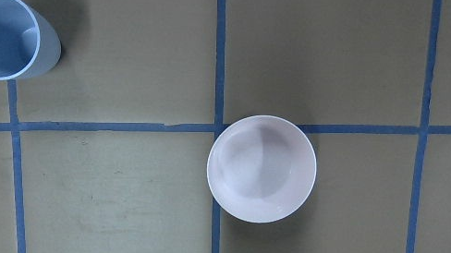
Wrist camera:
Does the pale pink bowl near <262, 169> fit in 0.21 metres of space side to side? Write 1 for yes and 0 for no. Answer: 1
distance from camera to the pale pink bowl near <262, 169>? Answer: 0.503 metres
